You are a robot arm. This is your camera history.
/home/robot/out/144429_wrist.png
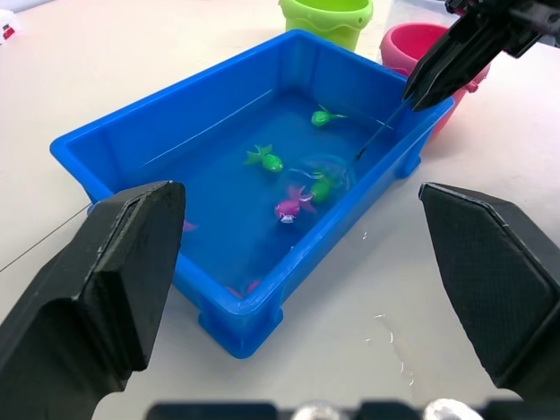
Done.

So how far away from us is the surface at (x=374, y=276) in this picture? Approx. 272 mm.
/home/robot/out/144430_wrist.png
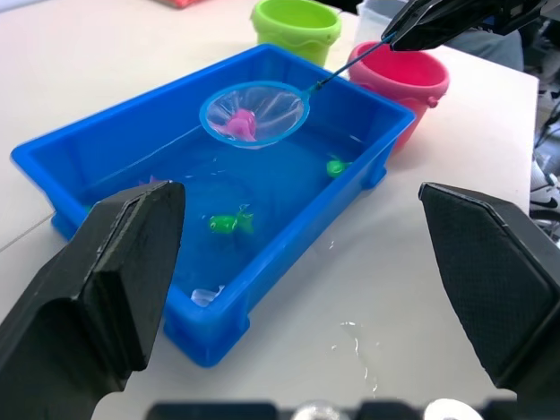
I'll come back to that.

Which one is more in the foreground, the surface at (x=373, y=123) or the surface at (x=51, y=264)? The surface at (x=51, y=264).
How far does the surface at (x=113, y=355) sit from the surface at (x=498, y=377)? Approx. 73 mm.
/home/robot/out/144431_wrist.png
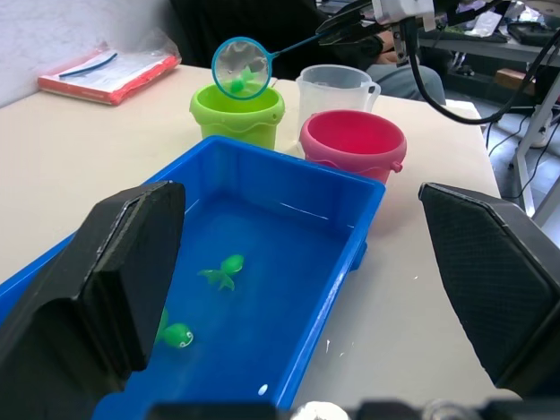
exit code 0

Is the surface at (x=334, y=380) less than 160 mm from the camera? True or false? False.
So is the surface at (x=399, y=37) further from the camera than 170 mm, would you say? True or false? True.
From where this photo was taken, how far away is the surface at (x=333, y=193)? Approx. 342 mm.
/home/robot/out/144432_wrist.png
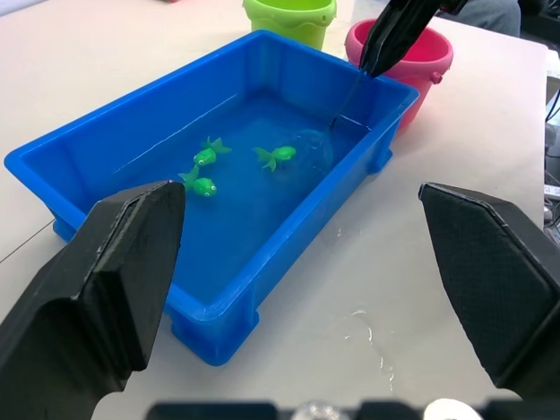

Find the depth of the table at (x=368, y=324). Approx. 246 mm.
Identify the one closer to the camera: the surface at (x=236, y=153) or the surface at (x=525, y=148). The surface at (x=236, y=153).
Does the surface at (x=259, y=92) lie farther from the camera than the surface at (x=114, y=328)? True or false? True.
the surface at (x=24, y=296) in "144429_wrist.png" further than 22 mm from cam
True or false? True.
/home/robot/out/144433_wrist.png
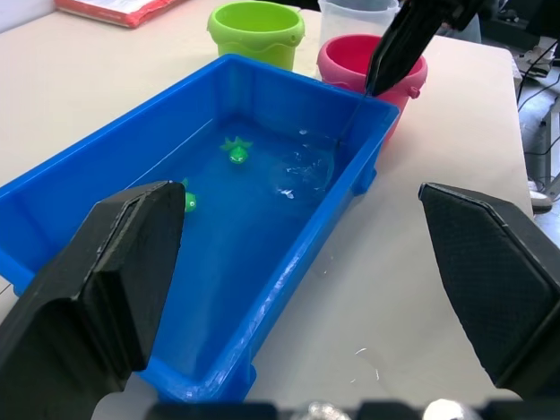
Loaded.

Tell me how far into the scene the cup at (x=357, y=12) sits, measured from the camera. Approx. 422 mm.
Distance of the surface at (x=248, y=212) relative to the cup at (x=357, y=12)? Approx. 294 mm.
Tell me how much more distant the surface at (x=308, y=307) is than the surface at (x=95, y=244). Approx. 189 mm.
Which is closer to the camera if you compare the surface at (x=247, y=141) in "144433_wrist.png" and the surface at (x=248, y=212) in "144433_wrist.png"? The surface at (x=248, y=212) in "144433_wrist.png".
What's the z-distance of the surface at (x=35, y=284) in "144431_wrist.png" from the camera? Approx. 56 mm.
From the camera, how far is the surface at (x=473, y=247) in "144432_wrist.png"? Approx. 74 mm.
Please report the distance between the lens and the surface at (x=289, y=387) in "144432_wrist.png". Approx. 215 mm.
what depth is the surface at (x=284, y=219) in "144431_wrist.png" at Approx. 373 mm.
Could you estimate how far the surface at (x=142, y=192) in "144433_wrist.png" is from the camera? Approx. 75 mm.
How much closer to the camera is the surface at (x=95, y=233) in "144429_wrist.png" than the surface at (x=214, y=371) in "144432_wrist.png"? 155 mm.
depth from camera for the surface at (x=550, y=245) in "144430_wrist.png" Approx. 63 mm.
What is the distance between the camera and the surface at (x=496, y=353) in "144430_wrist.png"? Approx. 67 mm.
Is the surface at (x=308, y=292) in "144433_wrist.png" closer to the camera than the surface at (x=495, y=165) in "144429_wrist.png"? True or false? True.
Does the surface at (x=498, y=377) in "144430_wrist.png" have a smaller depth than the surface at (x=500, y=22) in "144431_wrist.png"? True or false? True.
